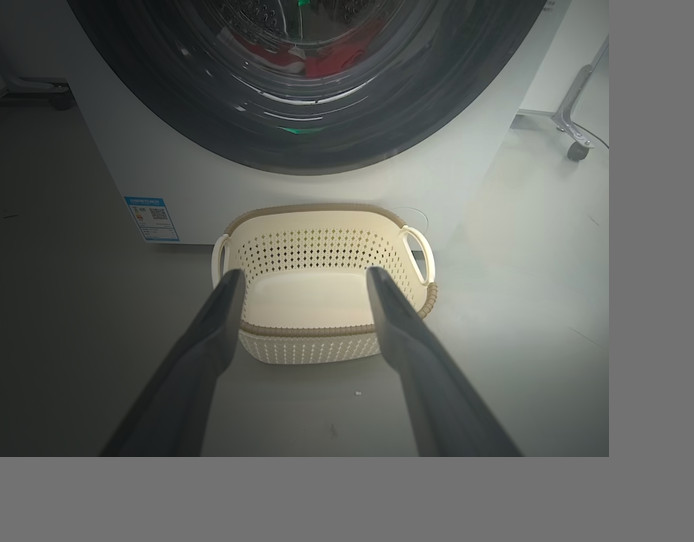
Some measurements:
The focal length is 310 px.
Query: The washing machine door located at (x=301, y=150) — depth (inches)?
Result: 15.1
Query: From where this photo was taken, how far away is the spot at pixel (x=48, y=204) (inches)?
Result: 24.2
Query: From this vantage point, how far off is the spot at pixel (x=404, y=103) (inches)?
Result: 13.9
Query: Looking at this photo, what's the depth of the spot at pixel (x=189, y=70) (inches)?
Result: 13.5
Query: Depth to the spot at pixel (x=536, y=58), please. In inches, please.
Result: 13.5
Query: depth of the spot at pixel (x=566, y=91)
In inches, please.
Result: 36.0
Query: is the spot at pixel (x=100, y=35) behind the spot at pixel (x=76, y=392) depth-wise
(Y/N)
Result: N
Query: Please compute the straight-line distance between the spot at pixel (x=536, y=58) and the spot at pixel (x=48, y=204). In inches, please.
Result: 32.8
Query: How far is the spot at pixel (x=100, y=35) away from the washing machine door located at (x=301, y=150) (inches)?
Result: 9.1
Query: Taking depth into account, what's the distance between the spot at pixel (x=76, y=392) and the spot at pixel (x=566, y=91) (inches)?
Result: 53.0
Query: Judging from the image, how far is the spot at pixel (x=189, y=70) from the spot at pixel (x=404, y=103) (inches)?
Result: 9.4
